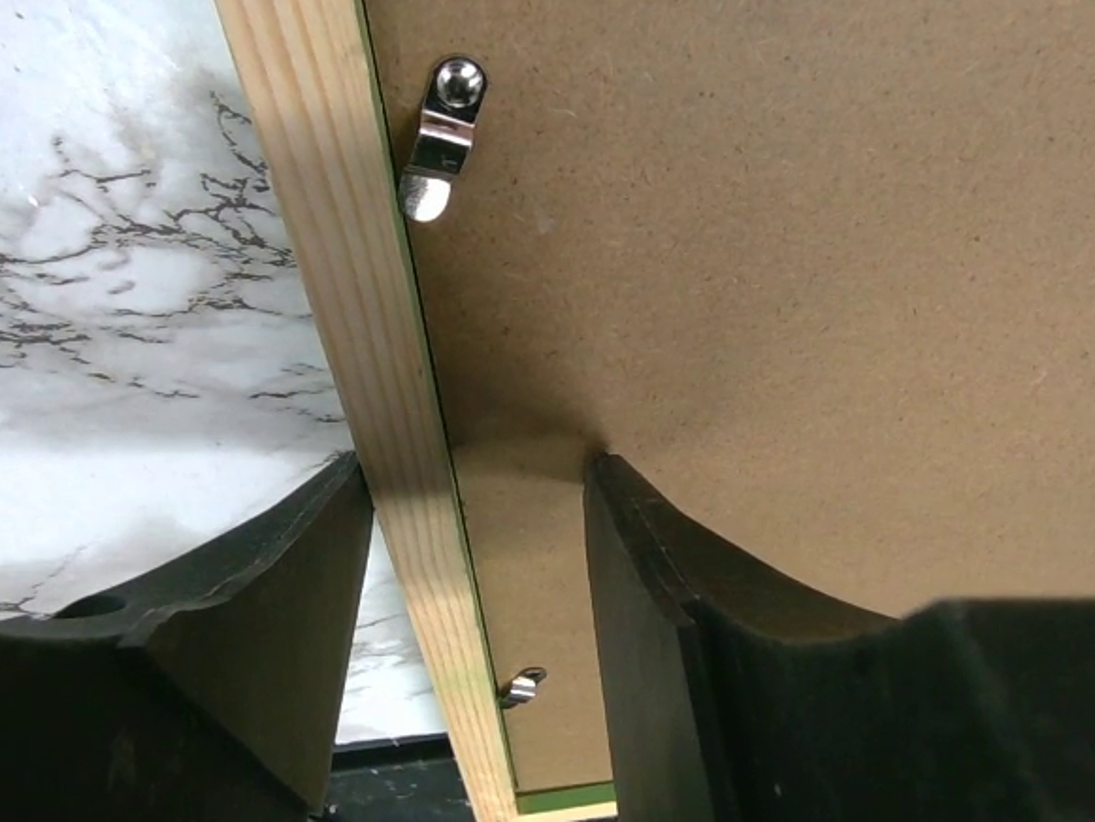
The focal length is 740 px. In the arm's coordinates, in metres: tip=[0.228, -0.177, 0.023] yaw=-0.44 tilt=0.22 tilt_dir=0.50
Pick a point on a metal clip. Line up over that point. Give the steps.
Metal clip: pixel (458, 85)
Spot straight below the gripper: (481, 454)
Error right in the picture ≈ 0.000 m
Error up in the picture ≈ 0.074 m
Picture right, in the arm's axes = (cos(yaw), sin(yaw)) = (cos(-0.44), sin(-0.44)) = (0.905, -0.426)
Picture up, in the arm's axes = (-sin(yaw), cos(yaw)) = (0.426, 0.905)
Move = error right × picture right + error up × picture up = 0.000 × (0.905, -0.426) + 0.074 × (0.426, 0.905) = (0.032, 0.067) m
New position = tip + move = (0.228, -0.177) + (0.032, 0.067) = (0.260, -0.110) m
Distance to move = √(0.032² + 0.067²) = 0.074 m
Lined up to begin with (within 0.02 m)? 0.074 ≥ 0.02, so no
